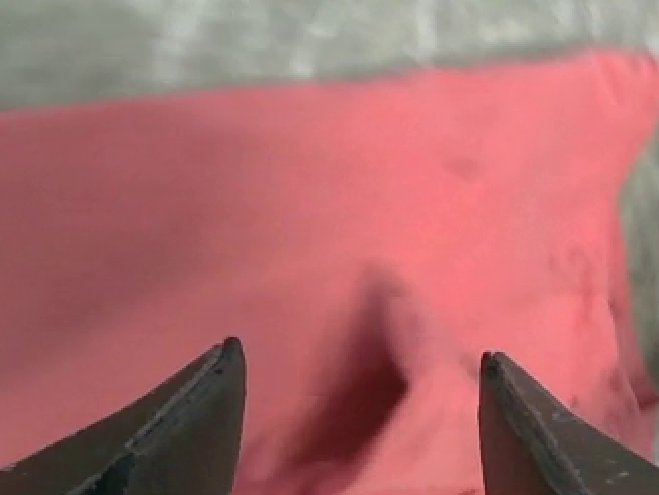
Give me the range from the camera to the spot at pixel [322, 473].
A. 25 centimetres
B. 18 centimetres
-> A.
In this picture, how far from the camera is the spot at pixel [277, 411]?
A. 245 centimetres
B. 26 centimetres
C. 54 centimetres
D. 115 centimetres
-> B.
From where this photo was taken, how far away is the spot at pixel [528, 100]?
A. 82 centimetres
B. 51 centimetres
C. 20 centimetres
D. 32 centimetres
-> D.
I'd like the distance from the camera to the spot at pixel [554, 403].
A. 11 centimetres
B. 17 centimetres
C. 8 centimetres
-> A.
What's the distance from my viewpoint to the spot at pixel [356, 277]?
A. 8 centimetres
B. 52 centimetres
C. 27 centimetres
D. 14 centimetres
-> C.
